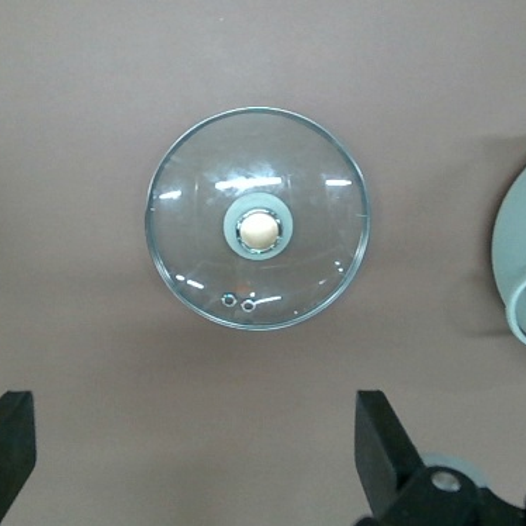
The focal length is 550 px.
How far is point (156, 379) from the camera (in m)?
0.61
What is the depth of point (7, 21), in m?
0.56
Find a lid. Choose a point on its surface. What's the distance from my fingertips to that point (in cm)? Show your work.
Where the fingertips would meet: at (196, 403), depth ≈ 16.4 cm
Lid: at (200, 207), depth ≈ 58.6 cm
Ahead = object depth - fingertip depth = 58.6 - 16.4 = 42.2 cm
Right of the fingertips ≈ -2.2 cm
Down from the fingertips ≈ -5.2 cm
Distance = √(ahead² + right² + down²) = √(42.2² + (-2.2)² + (-5.2)²) = 42.6 cm
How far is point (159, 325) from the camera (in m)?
0.60
